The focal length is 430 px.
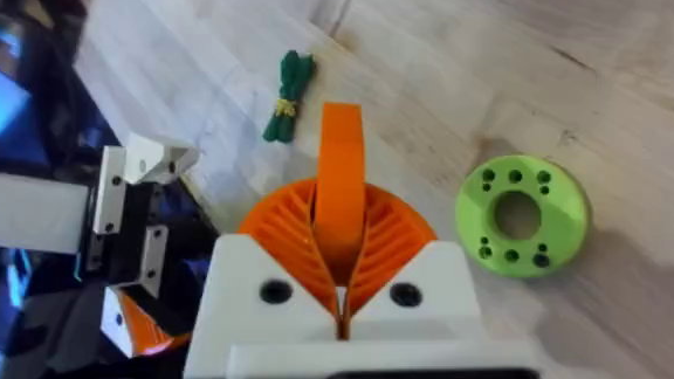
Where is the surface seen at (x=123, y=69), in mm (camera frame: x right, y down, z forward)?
(-362, -204, 715)

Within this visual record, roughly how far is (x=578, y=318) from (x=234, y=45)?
0.468 meters

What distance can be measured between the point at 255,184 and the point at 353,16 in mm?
219

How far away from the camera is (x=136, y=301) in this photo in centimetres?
35.0

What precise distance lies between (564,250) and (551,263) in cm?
1.2

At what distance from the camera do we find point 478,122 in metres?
0.350

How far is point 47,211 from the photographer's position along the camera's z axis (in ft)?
1.141

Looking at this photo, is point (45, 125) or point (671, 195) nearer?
point (671, 195)

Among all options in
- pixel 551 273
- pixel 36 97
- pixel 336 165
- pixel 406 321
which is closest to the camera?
pixel 406 321

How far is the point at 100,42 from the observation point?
77.3 cm

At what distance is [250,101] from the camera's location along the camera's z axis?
20.36 inches

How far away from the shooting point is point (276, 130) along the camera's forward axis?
45.9cm

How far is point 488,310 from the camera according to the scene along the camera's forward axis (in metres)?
0.343

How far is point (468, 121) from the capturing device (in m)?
0.355

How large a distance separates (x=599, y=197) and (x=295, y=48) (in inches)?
12.98

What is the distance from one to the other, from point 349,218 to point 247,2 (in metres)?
0.465

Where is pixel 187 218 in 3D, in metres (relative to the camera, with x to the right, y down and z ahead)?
(-0.195, 0.037, 0.556)

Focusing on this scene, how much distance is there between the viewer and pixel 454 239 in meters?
0.360

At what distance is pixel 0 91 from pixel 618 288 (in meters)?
1.207

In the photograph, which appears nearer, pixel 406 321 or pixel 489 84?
pixel 406 321

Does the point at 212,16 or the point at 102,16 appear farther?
the point at 102,16

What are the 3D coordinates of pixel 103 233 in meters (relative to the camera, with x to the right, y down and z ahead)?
(-0.195, 0.037, 0.355)

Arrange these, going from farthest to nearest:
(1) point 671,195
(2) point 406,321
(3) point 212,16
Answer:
(3) point 212,16
(1) point 671,195
(2) point 406,321
